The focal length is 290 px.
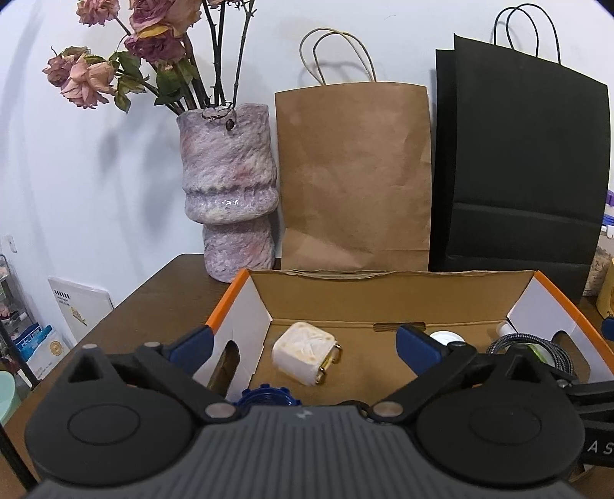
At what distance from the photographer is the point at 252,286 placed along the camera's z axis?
0.28 meters

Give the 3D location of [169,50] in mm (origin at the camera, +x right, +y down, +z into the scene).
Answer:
(-137, -207, 209)

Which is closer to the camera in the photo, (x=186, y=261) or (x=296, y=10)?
(x=296, y=10)

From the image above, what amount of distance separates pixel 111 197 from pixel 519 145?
0.73 meters

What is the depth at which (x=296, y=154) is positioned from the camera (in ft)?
1.18

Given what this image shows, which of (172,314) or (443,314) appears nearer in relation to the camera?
(443,314)

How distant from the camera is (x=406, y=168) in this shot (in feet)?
1.05

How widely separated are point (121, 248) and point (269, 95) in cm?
48.0

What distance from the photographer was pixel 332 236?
1.235ft

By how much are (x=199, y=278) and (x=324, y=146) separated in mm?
260

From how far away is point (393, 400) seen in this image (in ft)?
0.20

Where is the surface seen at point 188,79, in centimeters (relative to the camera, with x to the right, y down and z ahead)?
(-14.3, -21.7, 28.1)

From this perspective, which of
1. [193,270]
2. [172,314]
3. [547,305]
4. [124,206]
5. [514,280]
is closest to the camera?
[547,305]

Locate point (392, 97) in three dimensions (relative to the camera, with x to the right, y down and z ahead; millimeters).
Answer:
(104, -191, 297)

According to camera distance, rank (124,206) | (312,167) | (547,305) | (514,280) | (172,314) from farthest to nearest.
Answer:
(124,206) → (312,167) → (172,314) → (514,280) → (547,305)

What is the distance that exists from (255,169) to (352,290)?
0.599ft

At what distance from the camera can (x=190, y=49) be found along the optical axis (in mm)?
227

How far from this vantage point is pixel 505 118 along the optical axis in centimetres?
23.0

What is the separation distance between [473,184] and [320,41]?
11.23 inches

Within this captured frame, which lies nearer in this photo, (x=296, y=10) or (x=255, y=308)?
(x=255, y=308)

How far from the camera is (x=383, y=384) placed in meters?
0.22

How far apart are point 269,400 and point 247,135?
277mm

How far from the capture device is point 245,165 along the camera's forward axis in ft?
1.05
